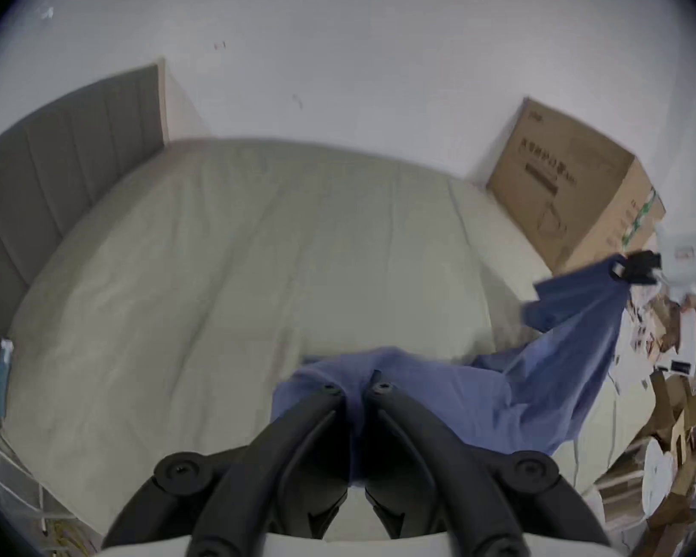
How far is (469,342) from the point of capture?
383mm

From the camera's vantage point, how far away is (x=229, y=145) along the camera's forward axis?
2.453ft

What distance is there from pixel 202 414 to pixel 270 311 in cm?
17.7

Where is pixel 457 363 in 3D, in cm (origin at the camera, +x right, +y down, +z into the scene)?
(17.5, 13.7, 35.0)

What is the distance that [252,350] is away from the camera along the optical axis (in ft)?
1.001

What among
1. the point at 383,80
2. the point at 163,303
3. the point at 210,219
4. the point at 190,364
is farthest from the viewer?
the point at 383,80

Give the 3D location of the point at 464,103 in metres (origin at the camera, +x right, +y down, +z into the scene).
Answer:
(0.469, -0.714, 0.747)

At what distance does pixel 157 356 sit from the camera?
10.21 inches

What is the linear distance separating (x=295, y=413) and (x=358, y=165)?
2.739 feet

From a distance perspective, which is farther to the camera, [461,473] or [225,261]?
[225,261]

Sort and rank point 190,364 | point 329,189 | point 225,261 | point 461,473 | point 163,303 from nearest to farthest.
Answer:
point 461,473, point 190,364, point 163,303, point 225,261, point 329,189

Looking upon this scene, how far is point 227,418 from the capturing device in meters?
0.238

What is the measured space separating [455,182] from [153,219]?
1.051 m

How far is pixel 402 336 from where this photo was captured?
1.202 ft

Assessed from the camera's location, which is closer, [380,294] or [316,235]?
[380,294]

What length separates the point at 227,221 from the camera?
0.461m

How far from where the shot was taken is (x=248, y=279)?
38.0cm

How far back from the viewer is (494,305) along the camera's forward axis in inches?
17.98

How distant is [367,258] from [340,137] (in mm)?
662

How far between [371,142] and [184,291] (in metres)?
0.874

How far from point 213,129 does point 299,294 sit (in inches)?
35.33

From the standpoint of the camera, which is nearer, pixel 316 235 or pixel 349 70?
pixel 316 235

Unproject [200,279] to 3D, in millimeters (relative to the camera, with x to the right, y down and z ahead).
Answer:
(-244, 3, 358)
